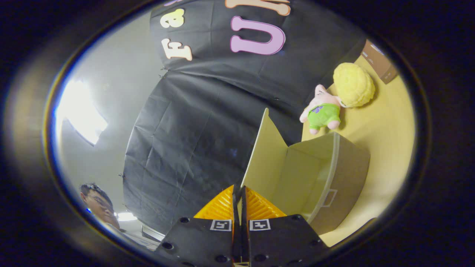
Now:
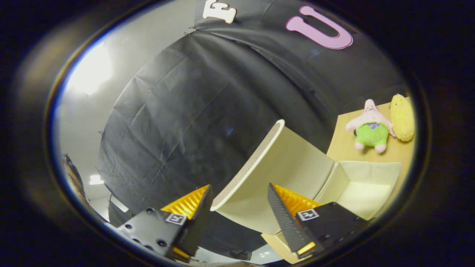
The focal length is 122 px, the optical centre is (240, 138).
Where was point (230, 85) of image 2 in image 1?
[211, 117]
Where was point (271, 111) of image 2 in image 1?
[251, 127]
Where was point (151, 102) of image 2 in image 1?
[157, 144]
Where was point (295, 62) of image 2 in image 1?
[252, 80]
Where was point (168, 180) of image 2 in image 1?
[188, 202]
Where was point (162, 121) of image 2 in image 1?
[170, 157]
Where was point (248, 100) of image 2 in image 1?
[228, 124]
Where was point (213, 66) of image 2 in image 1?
[193, 104]
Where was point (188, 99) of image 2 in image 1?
[184, 136]
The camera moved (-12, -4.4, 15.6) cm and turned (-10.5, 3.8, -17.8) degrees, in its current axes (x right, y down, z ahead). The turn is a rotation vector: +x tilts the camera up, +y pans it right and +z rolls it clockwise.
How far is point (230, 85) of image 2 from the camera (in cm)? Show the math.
In image 1: (211, 117)
Lens distortion: too large to triangulate
Estimated depth ~ 63.5 cm
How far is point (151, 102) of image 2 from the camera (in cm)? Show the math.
In image 1: (157, 144)
Lens distortion: too large to triangulate
Estimated depth ~ 60.9 cm
